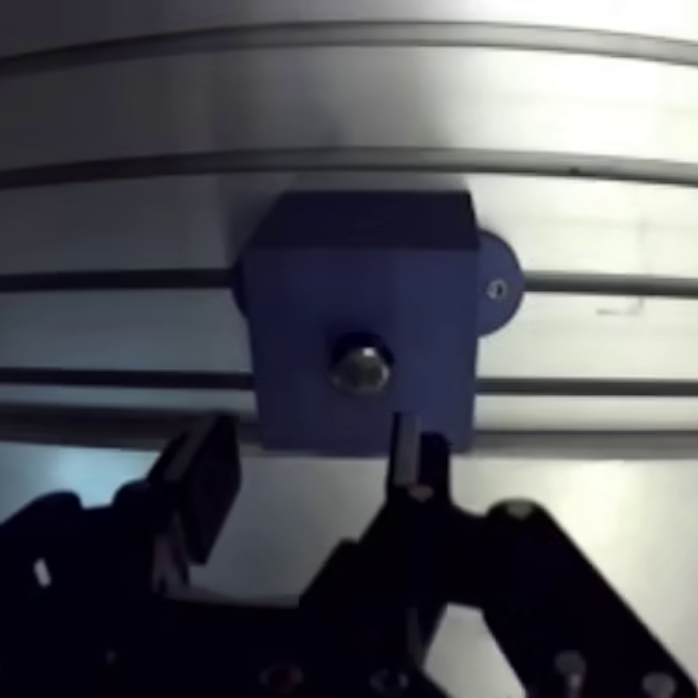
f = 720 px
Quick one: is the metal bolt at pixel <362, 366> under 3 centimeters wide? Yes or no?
yes
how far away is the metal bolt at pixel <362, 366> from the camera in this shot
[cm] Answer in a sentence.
Its depth is about 22.4 centimeters.
